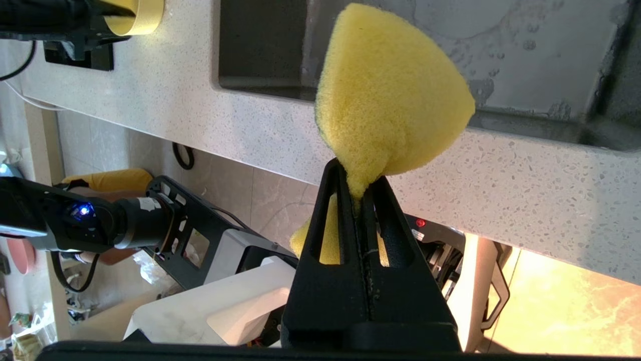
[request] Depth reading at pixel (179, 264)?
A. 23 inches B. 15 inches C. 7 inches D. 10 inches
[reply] A
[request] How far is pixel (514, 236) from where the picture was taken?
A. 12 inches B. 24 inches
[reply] A
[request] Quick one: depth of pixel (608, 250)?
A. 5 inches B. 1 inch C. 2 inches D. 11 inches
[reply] D
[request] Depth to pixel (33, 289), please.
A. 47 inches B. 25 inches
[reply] A
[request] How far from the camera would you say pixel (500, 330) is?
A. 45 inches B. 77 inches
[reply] A
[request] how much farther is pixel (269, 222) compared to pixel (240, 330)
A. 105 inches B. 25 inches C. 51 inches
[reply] C
